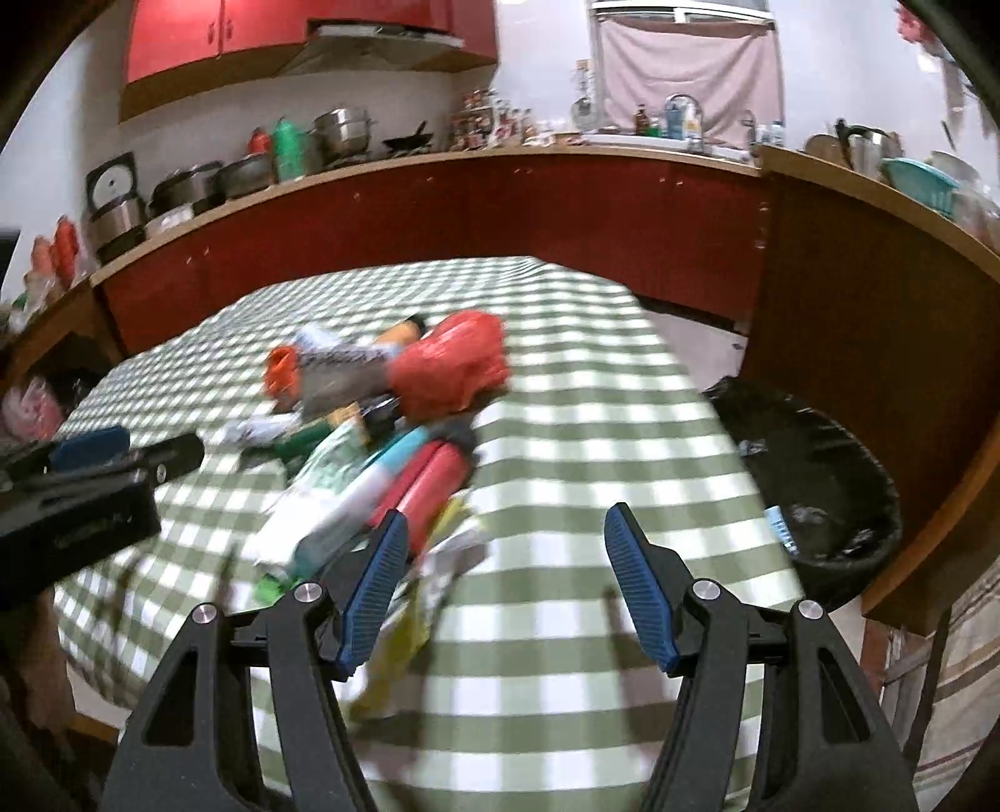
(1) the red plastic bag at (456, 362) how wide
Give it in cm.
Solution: Around 4.4 centimetres
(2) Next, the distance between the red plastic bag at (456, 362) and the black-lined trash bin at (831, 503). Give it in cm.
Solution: Around 37.9 centimetres
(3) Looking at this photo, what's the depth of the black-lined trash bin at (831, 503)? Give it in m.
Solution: Around 0.276 metres
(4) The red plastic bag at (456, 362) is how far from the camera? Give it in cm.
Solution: Around 19.8 centimetres
